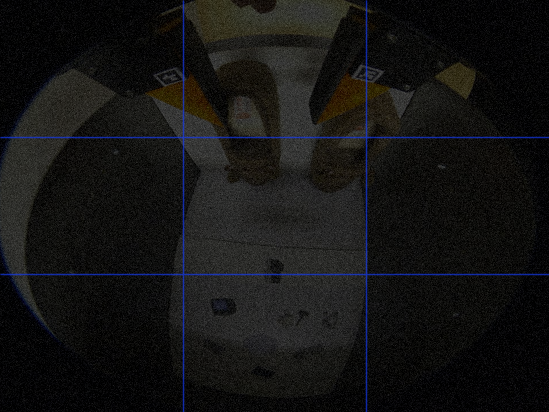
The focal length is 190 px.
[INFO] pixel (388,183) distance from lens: 240 millimeters
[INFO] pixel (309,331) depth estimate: 239 millimeters
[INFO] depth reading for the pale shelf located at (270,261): 290 millimeters
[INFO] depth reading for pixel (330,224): 312 millimeters
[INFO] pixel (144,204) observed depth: 211 millimeters
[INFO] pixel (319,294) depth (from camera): 265 millimeters
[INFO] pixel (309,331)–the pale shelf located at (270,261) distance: 158 millimeters
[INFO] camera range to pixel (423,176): 157 millimeters
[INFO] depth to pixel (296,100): 194 millimeters
